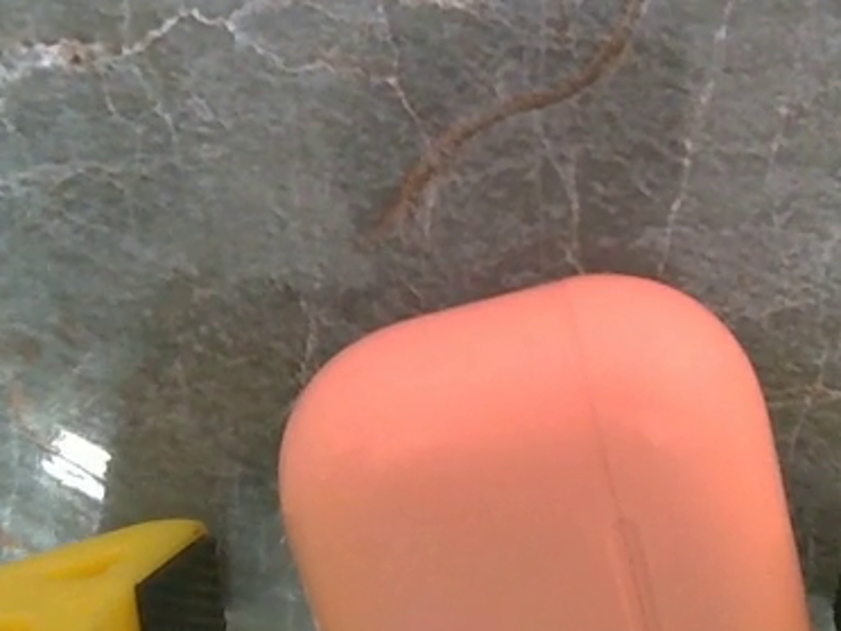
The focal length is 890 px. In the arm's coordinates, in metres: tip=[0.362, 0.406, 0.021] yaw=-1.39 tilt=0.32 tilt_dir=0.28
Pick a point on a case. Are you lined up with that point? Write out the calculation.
Case: at (550, 530)
Spot straight below the gripper: (528, 560)
Error right in the picture: about 0.003 m
Error up in the picture: about 0.012 m
Picture right, in the arm's axes = (cos(yaw), sin(yaw)) = (cos(-1.39), sin(-1.39)) = (0.180, -0.984)
Picture up, in the arm's axes = (-sin(yaw), cos(yaw)) = (0.984, 0.180)
Move = error right * picture right + error up * picture up = 0.003 * (0.180, -0.984) + 0.012 * (0.984, 0.180) = (0.012, -0.001) m
Target = tip + move = (0.362, 0.406) + (0.012, -0.001) = (0.374, 0.405) m
Distance to move = sqrt(0.012^2 + (-0.001)^2) = 0.012 m
Lined up (within 0.02 m)? 0.012 < 0.02, so yes
